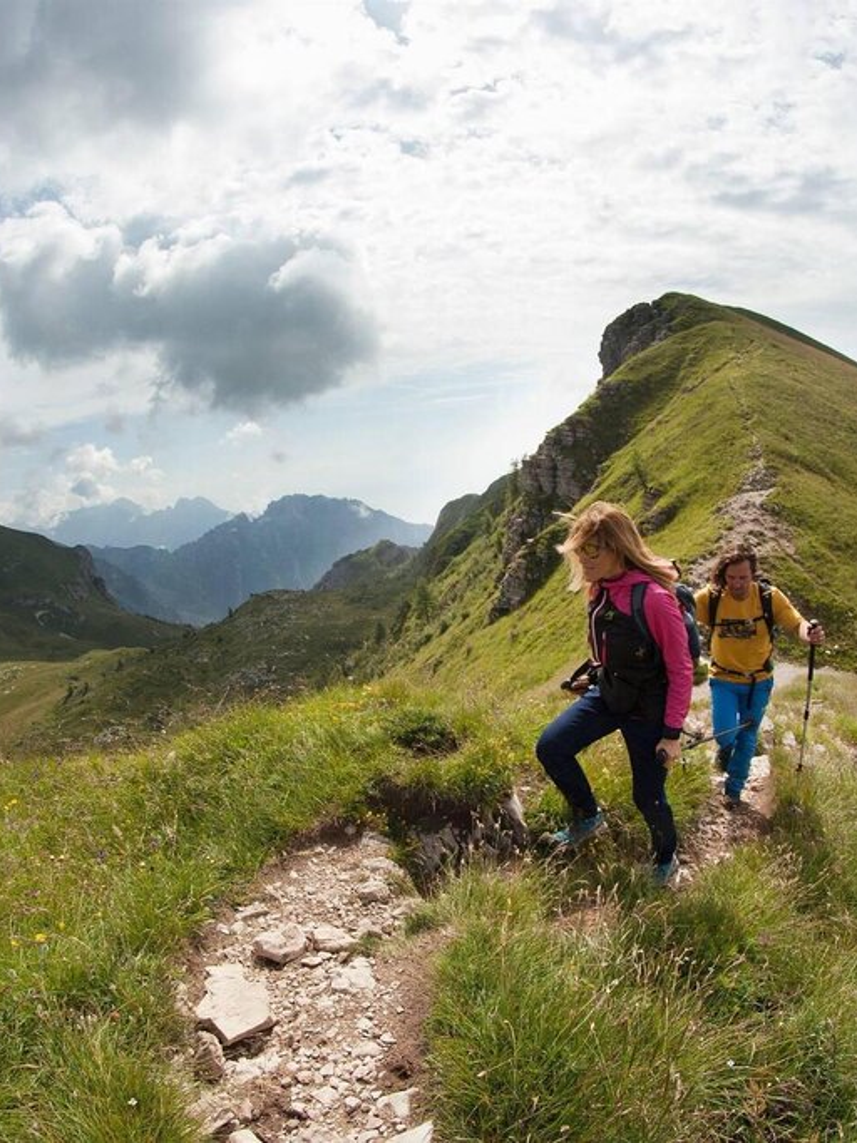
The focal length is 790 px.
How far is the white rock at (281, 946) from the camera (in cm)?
562.1
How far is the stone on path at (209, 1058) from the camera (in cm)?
455.5
